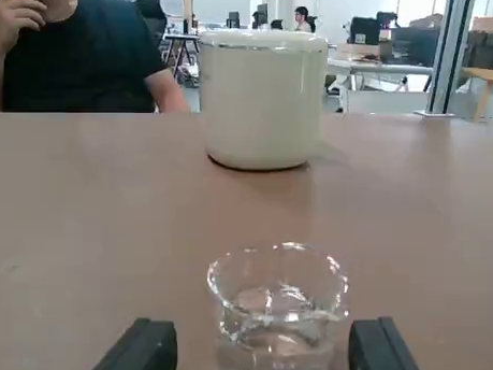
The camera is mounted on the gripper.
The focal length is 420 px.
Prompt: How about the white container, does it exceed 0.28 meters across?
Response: Nope.

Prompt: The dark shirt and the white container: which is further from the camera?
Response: It's the dark shirt.

